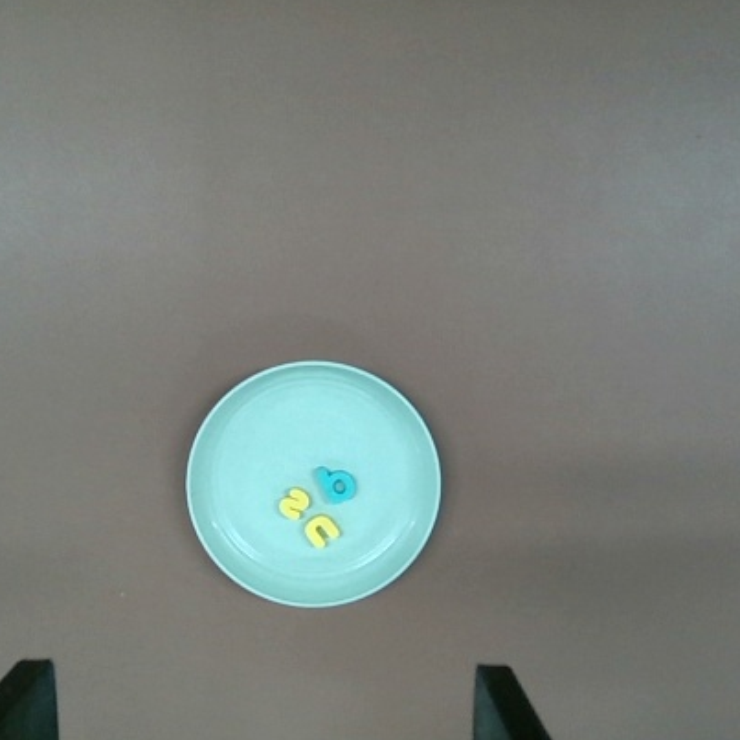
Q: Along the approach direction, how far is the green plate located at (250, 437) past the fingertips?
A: 40.6cm
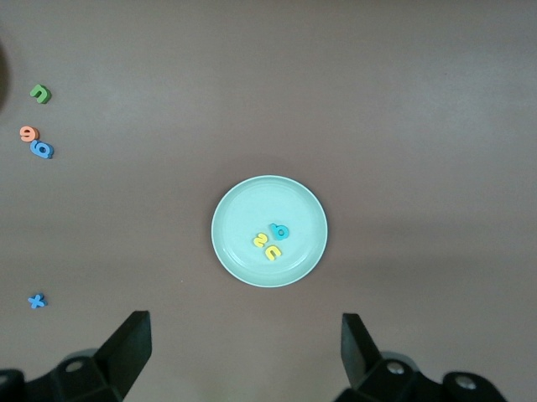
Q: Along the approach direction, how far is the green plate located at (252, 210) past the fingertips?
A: 40.7cm
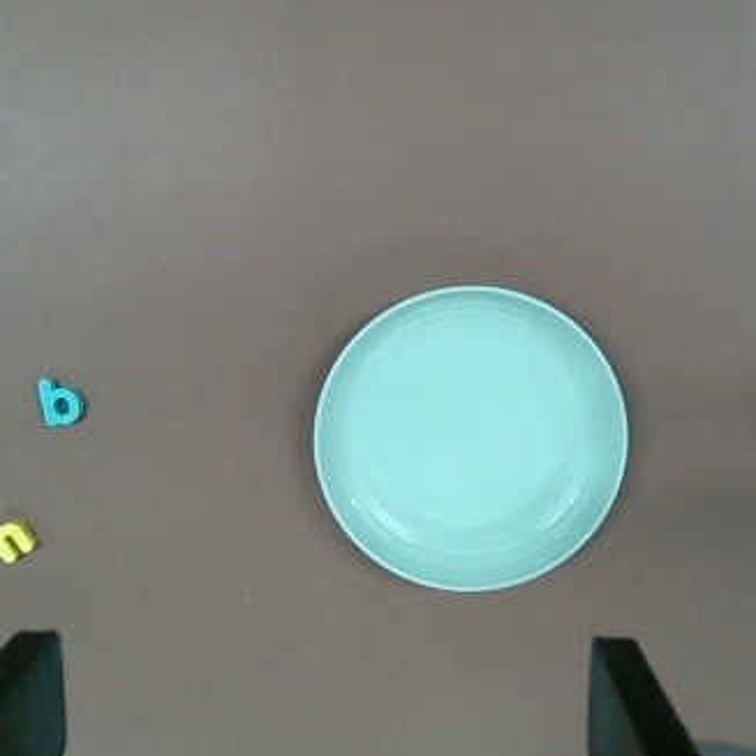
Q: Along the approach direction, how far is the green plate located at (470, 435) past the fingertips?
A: 41.8cm
